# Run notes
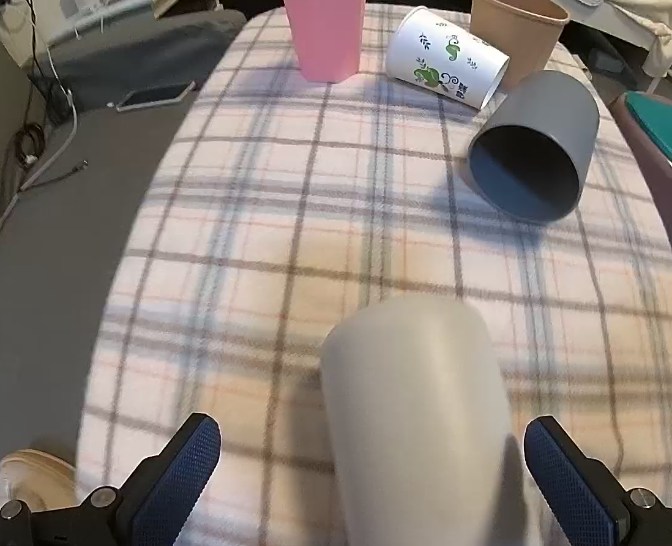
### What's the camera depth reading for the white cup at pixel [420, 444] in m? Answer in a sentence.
The camera's distance to the white cup at pixel [420, 444] comes out to 0.104 m.

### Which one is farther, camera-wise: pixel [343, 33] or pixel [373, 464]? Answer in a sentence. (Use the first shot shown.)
Of pixel [343, 33] and pixel [373, 464], the one sitting further away is pixel [343, 33].

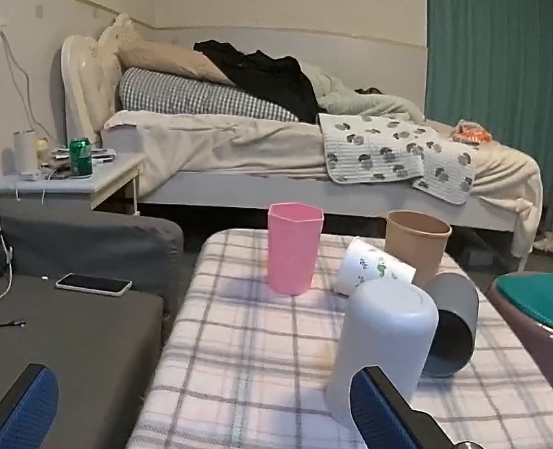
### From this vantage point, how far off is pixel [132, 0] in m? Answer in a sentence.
The distance from the camera to pixel [132, 0] is 2.155 m.

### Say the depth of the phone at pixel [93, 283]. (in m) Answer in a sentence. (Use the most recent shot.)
The estimated depth of the phone at pixel [93, 283] from the camera is 0.809 m.

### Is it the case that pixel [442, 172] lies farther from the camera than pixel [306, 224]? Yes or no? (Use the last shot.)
Yes

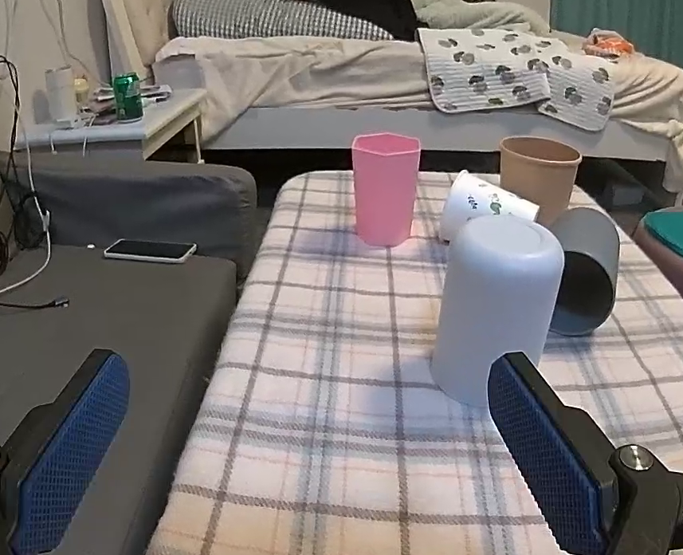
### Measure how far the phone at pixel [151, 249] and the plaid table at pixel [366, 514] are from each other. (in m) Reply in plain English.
Straight-line distance, the phone at pixel [151, 249] to the plaid table at pixel [366, 514]: 0.731 m.

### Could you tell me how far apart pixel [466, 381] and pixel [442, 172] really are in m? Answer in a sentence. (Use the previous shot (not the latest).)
The straight-line distance between pixel [466, 381] and pixel [442, 172] is 1.372 m.

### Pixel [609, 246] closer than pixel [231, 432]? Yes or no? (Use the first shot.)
No

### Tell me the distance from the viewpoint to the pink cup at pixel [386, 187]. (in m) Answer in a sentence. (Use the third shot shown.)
By my estimate, the pink cup at pixel [386, 187] is 0.437 m from the camera.

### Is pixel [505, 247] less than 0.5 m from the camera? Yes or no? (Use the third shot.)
Yes

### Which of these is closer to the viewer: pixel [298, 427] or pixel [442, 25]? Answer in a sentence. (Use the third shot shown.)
Of pixel [298, 427] and pixel [442, 25], nearest the camera position is pixel [298, 427].

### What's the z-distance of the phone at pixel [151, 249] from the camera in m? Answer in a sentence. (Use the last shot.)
Seen from the camera, the phone at pixel [151, 249] lies at a depth of 0.843 m.

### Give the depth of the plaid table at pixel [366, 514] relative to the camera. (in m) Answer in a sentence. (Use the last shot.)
Relative to the camera, the plaid table at pixel [366, 514] sits at a depth of 0.228 m.

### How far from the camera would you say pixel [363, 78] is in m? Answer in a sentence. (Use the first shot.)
The distance from the camera to pixel [363, 78] is 0.299 m.

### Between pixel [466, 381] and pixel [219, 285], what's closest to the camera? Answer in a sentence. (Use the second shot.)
In the depth comparison of pixel [466, 381] and pixel [219, 285], the closer one is pixel [466, 381].

